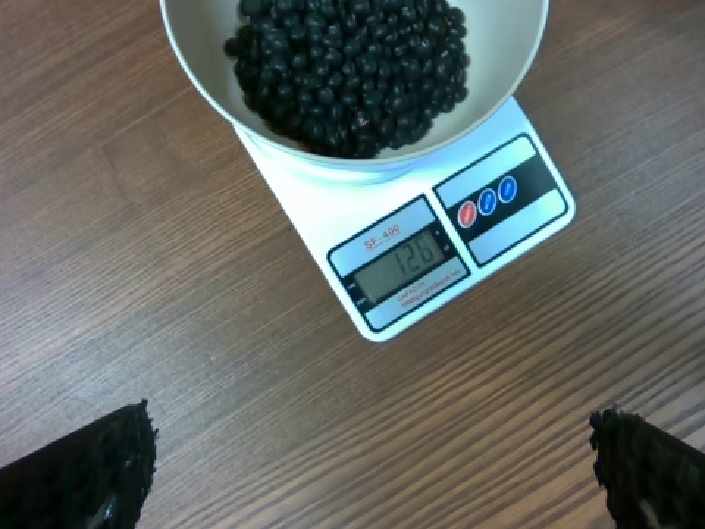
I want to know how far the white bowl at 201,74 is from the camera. about 21.2 centimeters
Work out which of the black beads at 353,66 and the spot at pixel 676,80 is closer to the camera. the black beads at 353,66
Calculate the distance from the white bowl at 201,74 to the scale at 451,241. about 15.7 centimeters
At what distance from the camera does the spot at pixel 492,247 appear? about 27.9 centimeters
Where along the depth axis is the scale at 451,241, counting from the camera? about 27.8 centimeters
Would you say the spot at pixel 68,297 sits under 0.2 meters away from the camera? no
